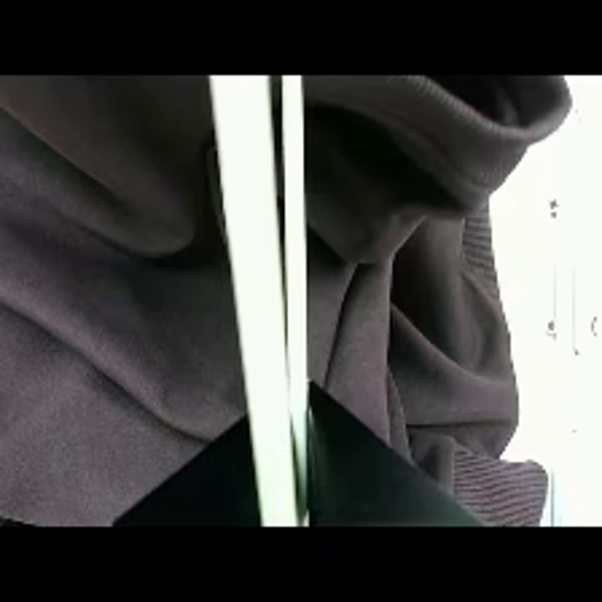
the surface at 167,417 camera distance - 0.26 meters
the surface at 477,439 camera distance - 0.30 meters
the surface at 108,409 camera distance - 0.26 meters
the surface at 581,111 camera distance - 0.38 meters
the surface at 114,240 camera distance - 0.27 meters
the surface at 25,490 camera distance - 0.24 meters
